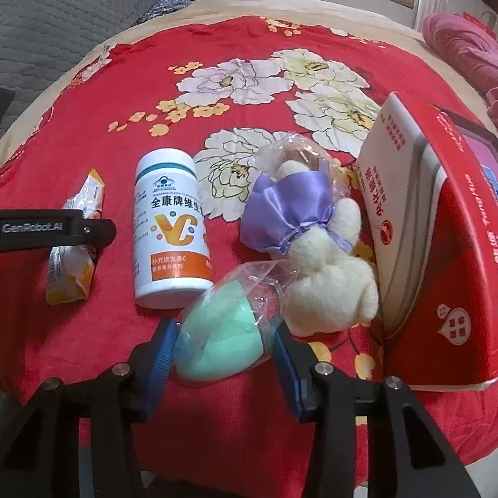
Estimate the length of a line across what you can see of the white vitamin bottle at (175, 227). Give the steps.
Actual size ≈ 4.4 cm
Opposite edges: (133, 230), (204, 226)
Size in the image = √((204 - 133)² + (230 - 226)²) = 71 px
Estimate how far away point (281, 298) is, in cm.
10.7
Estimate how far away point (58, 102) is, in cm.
35.8
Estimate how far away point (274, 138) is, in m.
0.203
